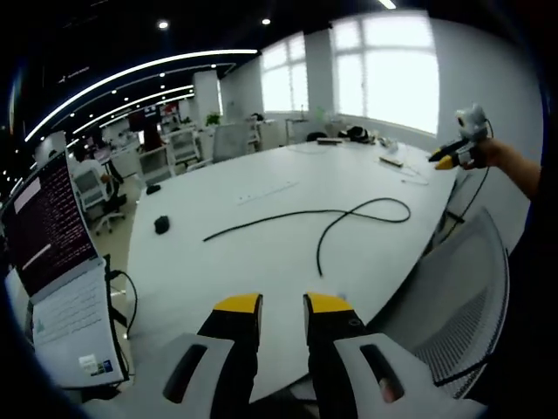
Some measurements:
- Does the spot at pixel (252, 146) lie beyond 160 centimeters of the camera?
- yes
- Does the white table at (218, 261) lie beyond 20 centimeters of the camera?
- yes
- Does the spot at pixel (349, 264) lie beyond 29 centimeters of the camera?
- yes
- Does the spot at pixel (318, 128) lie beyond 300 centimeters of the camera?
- no
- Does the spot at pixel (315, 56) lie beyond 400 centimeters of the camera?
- no
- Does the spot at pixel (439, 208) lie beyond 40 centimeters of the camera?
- yes
